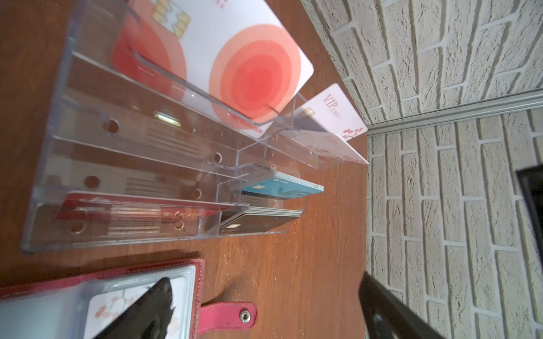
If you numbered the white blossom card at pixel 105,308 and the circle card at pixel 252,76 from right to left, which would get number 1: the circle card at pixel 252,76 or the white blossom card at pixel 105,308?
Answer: the circle card
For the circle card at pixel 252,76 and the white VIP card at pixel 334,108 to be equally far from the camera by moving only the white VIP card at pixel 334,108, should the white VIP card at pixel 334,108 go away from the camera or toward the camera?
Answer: toward the camera
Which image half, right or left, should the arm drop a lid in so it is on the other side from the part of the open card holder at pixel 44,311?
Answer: right
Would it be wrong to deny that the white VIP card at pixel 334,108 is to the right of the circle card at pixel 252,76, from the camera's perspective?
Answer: yes
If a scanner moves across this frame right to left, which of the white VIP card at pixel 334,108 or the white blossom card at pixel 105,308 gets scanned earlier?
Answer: the white VIP card
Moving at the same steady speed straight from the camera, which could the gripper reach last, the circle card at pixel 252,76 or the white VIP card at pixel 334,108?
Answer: the white VIP card
